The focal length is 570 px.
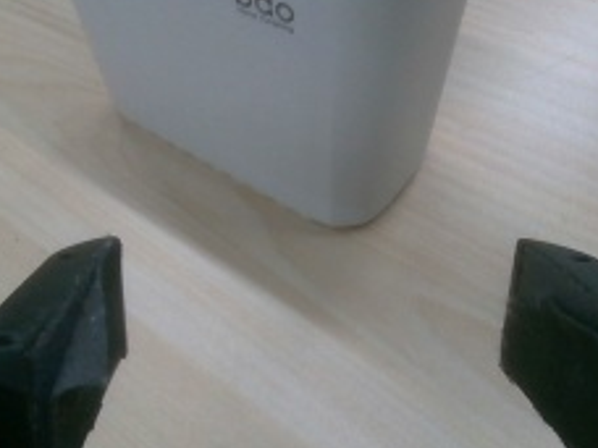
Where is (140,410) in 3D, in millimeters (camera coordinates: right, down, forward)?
(-53, 62, 186)

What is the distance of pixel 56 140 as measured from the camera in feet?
0.851

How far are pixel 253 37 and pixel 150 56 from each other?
0.059m

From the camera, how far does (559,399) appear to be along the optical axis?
0.285 feet

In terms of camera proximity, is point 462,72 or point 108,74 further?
point 462,72

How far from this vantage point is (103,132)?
26.2 centimetres

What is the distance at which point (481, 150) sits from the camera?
0.838 feet

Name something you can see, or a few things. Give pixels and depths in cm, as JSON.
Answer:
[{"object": "holder", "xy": [284, 48], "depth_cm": 16.3}]

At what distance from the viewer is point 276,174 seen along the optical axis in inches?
8.51

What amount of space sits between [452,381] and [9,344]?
0.159 meters

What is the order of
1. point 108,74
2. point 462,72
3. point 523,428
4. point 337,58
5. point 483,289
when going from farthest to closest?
point 462,72 > point 108,74 > point 483,289 > point 523,428 > point 337,58

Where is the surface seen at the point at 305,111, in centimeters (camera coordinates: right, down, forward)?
(0.2, -3.5, 18.0)

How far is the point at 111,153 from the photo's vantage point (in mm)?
254

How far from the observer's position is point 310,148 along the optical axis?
19.3 centimetres

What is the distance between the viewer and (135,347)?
20.0 cm

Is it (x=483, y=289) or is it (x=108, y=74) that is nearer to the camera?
(x=483, y=289)

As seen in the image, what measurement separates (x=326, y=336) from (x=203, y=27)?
0.112m

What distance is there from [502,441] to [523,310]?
106 mm
